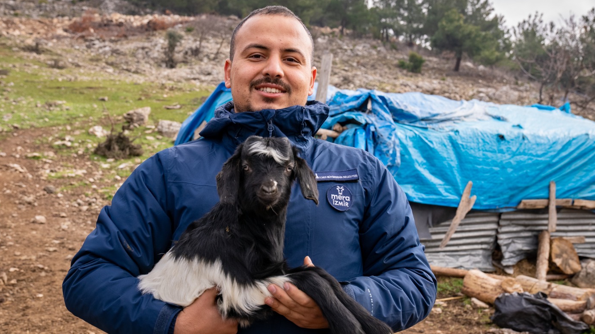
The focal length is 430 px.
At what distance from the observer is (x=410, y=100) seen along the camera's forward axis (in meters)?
7.84

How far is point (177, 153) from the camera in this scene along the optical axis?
1950mm

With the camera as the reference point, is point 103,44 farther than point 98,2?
No

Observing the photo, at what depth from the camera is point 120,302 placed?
1597 millimetres

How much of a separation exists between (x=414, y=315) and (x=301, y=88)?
1.16m

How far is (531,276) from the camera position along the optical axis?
7751mm

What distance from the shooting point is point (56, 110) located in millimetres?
12640

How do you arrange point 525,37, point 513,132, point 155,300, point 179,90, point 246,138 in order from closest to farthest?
point 155,300
point 246,138
point 513,132
point 179,90
point 525,37

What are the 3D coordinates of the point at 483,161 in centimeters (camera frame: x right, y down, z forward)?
(308, -10, 717)

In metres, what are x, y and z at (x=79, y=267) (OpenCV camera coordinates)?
(-0.85, 0.39, 1.69)

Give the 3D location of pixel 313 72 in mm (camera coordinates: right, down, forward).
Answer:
(88, -529, 2430)

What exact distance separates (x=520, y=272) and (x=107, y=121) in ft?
36.0

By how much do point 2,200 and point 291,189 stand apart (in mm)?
6939

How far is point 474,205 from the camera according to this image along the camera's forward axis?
7.28m

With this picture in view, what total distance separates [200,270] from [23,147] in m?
9.63

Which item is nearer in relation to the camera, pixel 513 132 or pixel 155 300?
pixel 155 300

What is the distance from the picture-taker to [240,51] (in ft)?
6.96

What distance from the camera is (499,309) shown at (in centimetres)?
562

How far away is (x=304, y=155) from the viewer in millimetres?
2180

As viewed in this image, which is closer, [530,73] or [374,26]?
[530,73]

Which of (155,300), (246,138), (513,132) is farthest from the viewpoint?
(513,132)

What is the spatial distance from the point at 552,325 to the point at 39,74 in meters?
19.2

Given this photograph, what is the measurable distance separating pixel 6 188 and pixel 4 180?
39 centimetres
